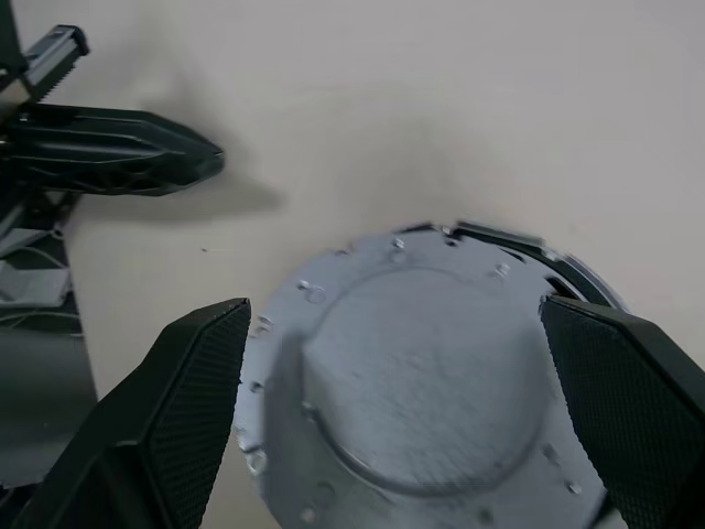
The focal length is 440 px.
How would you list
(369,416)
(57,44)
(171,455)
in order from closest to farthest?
(171,455) → (369,416) → (57,44)

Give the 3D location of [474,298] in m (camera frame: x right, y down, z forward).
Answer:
(0.029, 0.008, 0.101)

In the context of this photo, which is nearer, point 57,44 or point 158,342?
point 158,342

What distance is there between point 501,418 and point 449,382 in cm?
1.3

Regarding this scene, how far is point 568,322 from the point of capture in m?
0.09

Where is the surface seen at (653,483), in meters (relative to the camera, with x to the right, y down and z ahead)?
(0.045, 0.032, 0.063)

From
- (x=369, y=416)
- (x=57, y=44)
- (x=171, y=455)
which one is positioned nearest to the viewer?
(x=171, y=455)

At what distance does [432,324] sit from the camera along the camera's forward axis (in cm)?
10.5

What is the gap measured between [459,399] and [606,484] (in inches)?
1.21

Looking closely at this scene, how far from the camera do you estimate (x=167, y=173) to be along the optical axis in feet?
0.53

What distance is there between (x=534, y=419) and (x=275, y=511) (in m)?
0.06

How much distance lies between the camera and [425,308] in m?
0.11

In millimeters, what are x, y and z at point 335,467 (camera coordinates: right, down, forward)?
(-3, 42, 89)

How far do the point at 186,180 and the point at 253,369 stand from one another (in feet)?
0.32

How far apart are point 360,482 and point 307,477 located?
11 mm

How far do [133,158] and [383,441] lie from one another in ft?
0.42

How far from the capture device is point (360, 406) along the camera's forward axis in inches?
3.76

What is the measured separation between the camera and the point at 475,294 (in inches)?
3.95

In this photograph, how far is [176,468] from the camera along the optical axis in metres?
0.06

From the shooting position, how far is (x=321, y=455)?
0.296ft

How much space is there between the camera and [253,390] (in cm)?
9.7

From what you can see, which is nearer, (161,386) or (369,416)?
(161,386)

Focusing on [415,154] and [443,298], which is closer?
[443,298]
